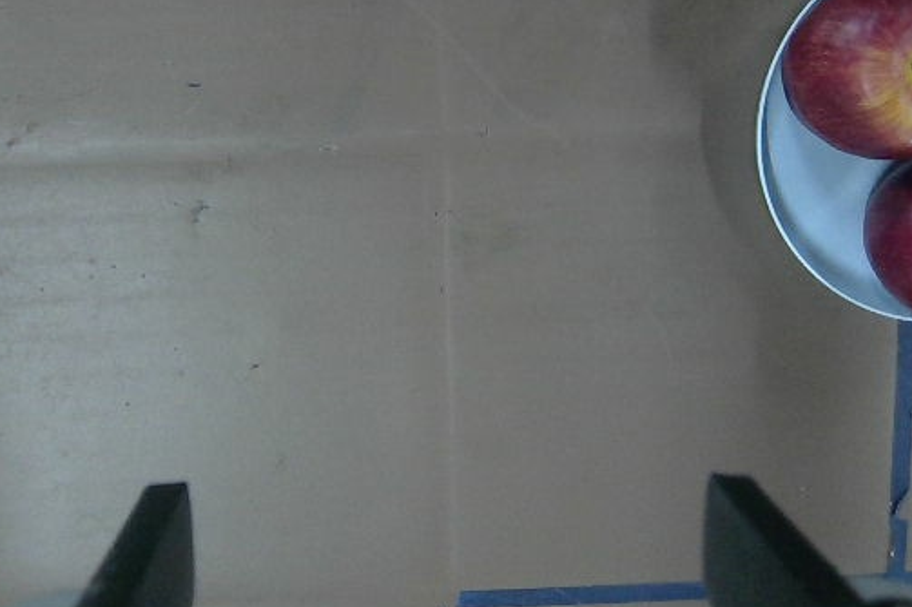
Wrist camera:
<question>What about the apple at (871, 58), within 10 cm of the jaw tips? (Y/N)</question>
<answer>N</answer>
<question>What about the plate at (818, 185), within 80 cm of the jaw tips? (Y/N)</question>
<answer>Y</answer>
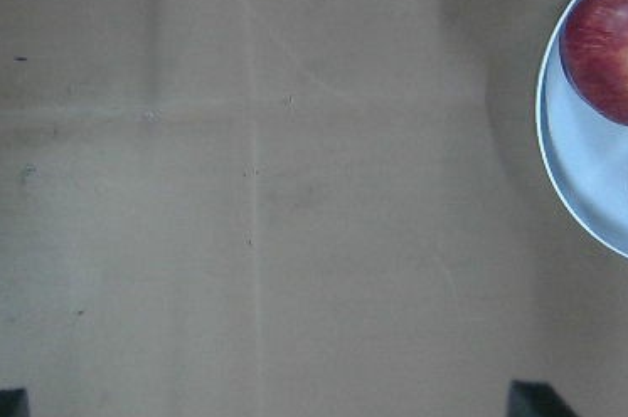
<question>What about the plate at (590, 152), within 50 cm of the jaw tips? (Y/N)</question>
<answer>Y</answer>
